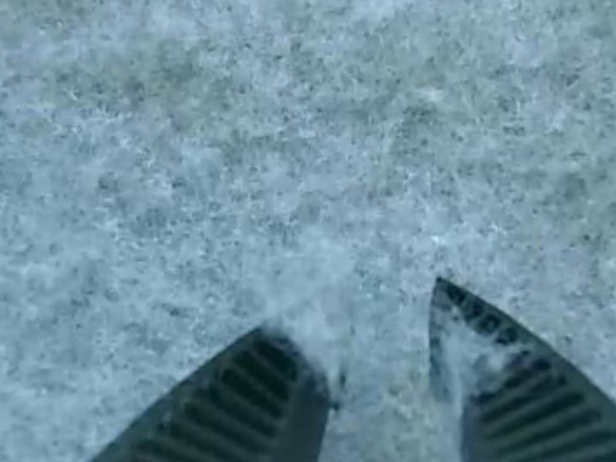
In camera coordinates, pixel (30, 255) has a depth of 14.6 cm.
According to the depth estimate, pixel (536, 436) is 9.6 cm from the camera.
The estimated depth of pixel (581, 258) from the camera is 13.0 cm.
